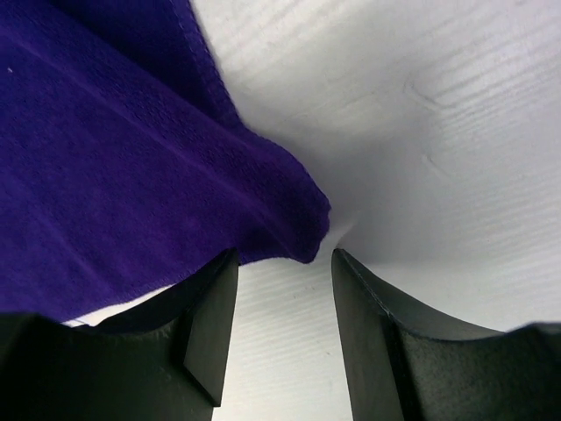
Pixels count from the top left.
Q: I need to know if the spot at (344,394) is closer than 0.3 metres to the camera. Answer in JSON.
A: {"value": true}
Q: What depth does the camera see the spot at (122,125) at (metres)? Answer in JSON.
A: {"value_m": 0.137}
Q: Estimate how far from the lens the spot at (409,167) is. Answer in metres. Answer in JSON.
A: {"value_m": 0.124}
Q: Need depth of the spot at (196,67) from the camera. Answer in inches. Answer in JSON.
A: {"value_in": 4.8}
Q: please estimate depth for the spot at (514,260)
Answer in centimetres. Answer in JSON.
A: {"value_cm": 13.3}
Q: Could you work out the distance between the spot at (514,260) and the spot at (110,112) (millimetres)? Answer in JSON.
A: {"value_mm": 169}
